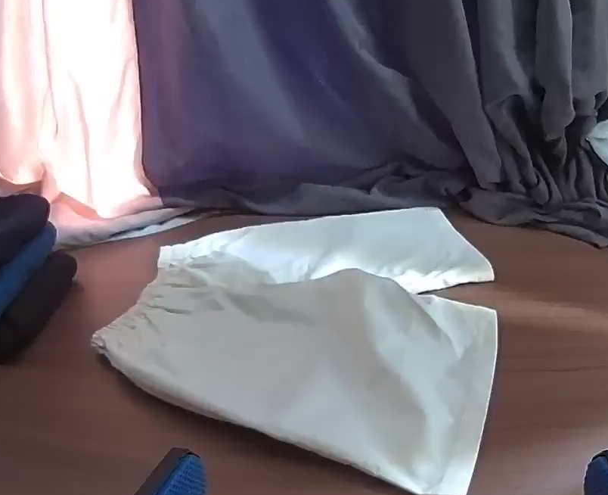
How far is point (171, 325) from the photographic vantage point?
44.3 cm

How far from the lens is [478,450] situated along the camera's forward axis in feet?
0.94

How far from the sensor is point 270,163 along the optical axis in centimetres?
67.9

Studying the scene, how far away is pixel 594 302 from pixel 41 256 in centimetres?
64.9

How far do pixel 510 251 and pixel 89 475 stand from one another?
0.49 metres

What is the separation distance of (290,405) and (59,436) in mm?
204

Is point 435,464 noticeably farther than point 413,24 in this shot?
No

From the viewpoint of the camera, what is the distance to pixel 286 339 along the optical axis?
39.3cm

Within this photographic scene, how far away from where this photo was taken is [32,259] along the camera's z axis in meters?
0.52

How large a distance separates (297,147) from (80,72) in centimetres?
37.1

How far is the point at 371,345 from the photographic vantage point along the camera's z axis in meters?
0.37

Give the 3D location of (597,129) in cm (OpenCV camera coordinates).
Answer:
(36.0, -16.1, 49.7)

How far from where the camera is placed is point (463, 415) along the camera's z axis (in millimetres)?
313

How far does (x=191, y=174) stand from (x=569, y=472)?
627 millimetres

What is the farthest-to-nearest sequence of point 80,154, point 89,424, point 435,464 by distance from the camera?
point 80,154 > point 89,424 > point 435,464

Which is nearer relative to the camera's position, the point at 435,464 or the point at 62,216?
the point at 435,464

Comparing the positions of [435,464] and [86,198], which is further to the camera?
[86,198]

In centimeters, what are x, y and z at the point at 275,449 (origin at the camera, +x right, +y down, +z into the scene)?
(-2.5, 14.4, 31.8)

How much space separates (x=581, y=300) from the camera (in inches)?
16.55

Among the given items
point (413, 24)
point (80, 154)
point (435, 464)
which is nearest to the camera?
point (435, 464)

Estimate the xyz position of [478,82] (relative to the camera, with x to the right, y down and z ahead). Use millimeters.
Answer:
(198, -201, 510)

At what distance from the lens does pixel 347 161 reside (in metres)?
0.67

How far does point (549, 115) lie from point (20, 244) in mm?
652
